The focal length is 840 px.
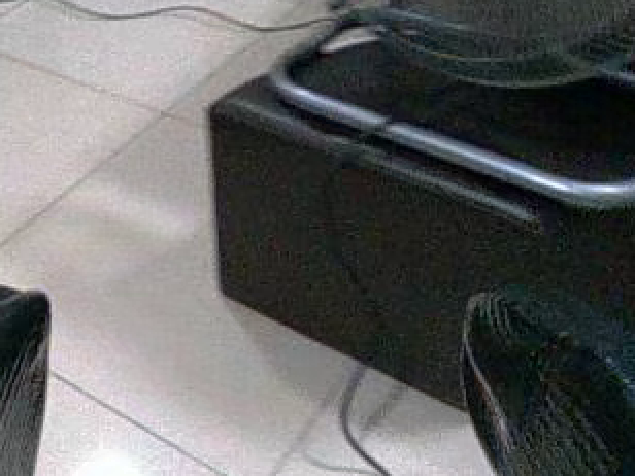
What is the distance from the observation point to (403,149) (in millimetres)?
843

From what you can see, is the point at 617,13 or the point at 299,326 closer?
the point at 617,13

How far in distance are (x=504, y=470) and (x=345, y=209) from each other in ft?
2.60

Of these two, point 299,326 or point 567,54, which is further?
point 299,326

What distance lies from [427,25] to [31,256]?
0.66 metres

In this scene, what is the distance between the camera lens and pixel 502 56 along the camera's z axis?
2.573 ft

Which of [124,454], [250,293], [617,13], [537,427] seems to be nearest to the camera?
[537,427]

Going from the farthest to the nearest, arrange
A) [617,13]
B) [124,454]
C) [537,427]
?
1. [124,454]
2. [617,13]
3. [537,427]

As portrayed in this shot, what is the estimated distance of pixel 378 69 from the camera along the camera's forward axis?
920mm

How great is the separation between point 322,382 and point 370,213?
0.25 metres

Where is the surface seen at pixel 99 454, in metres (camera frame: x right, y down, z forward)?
(-0.248, 0.247, 0.926)

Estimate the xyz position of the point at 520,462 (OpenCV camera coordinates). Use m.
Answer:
(0.021, 0.024, 0.093)

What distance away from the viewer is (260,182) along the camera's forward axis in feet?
3.07

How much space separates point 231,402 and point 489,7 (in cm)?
52.2

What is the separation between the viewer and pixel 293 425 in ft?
3.19

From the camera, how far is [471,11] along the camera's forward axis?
0.77 m

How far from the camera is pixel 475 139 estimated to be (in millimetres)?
827

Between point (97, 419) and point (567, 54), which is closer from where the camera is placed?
point (567, 54)

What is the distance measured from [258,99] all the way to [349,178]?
0.459 ft

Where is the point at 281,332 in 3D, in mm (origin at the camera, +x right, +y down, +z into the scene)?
(-50, 121, 1076)

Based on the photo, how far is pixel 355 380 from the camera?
1.03 metres

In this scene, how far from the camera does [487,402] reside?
10.3 centimetres

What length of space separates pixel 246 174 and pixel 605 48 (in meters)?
0.39
